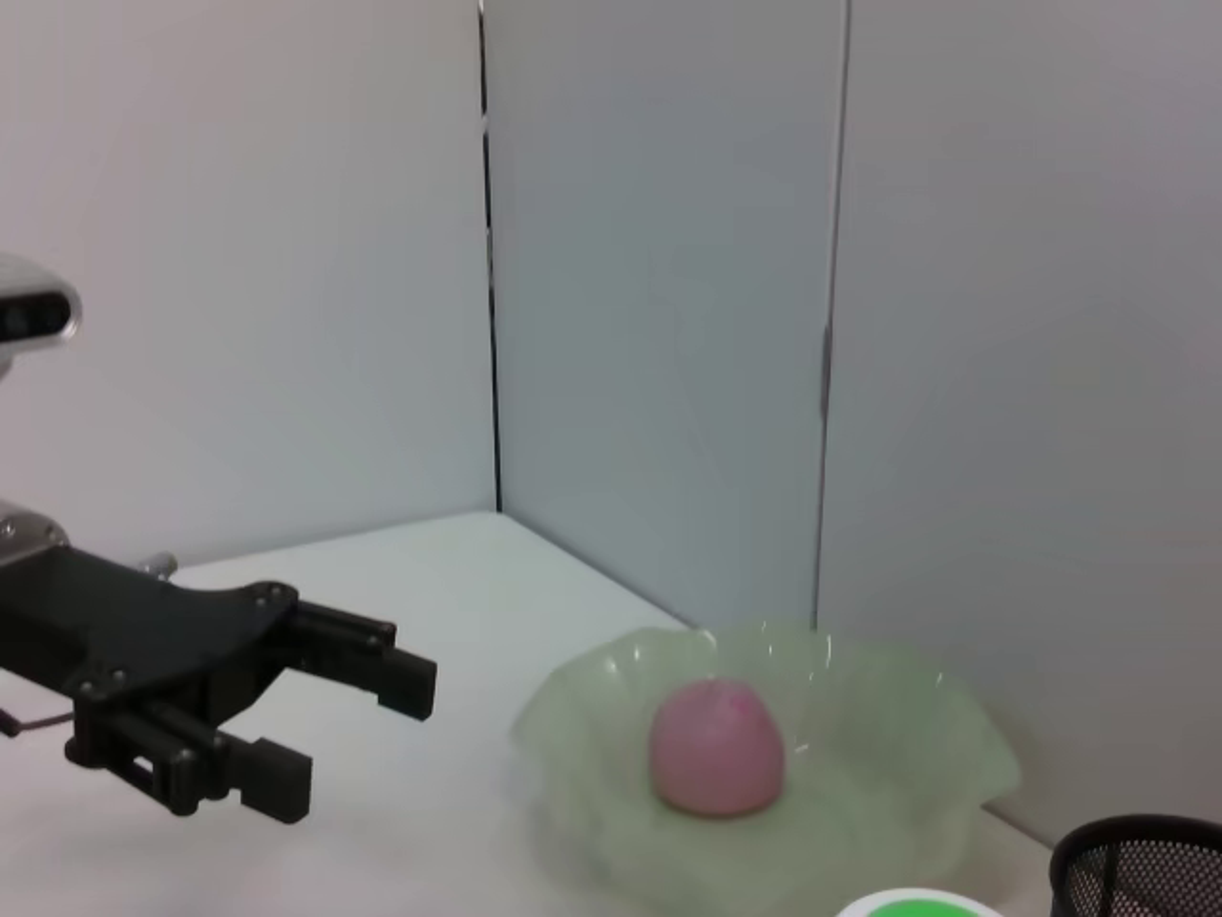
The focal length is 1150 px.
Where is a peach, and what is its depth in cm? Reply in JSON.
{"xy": [716, 747], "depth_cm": 52.9}
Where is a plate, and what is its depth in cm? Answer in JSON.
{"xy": [900, 755], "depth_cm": 54.8}
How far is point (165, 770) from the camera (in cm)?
34.9
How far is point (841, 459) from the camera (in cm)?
60.1
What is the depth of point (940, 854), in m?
0.438
